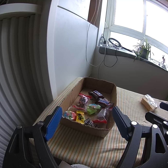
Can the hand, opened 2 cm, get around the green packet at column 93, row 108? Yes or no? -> No
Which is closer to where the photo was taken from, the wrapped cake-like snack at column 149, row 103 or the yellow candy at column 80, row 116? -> yellow candy
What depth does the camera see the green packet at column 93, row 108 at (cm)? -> 28.4
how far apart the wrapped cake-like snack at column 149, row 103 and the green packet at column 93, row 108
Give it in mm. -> 311
